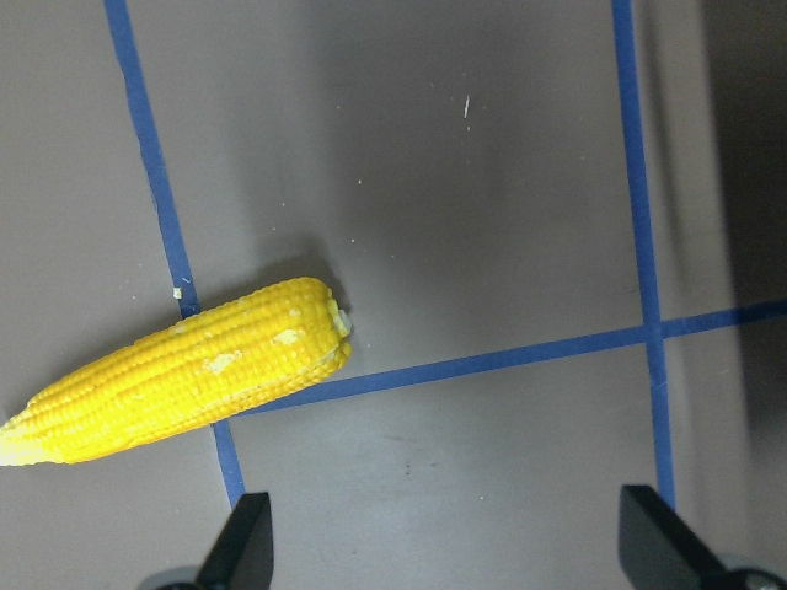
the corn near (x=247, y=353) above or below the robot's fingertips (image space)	above
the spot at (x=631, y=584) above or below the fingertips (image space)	below
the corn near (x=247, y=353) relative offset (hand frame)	left by 0.079 m, up by 0.022 m and forward by 0.094 m
